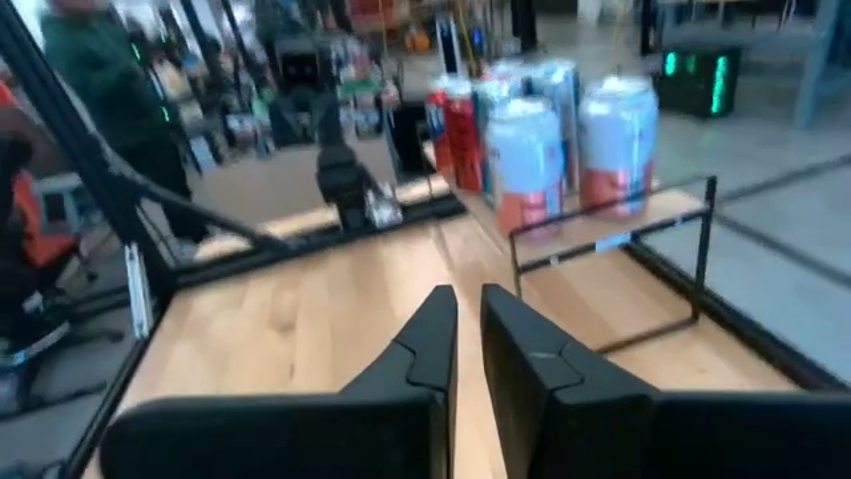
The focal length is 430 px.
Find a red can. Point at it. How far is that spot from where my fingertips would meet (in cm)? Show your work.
Where the fingertips would meet: pixel (466, 313), depth ≈ 10.9 cm
Red can: pixel (462, 132), depth ≈ 50.1 cm
Ahead = object depth − fingertip depth = 50.1 − 10.9 = 39.2 cm
Right of the fingertips ≈ 3.2 cm
Down from the fingertips ≈ -14.2 cm
Total distance = √(ahead² + right² + down²) = √(39.2² + 3.2² + (-14.2)²) = 41.8 cm
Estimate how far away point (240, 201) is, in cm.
202.0
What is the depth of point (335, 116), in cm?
48.7
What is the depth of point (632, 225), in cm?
40.2
